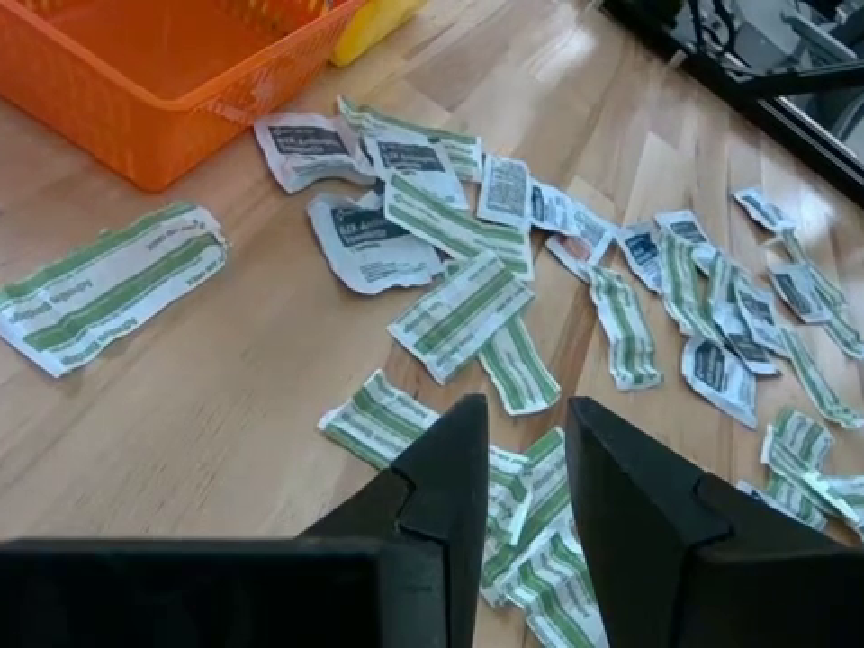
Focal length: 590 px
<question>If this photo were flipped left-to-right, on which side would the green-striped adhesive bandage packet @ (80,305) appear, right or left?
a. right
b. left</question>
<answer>a</answer>
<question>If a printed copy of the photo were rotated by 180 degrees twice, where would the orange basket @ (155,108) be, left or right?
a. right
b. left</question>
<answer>b</answer>
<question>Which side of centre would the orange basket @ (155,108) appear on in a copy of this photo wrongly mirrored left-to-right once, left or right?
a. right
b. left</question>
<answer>a</answer>
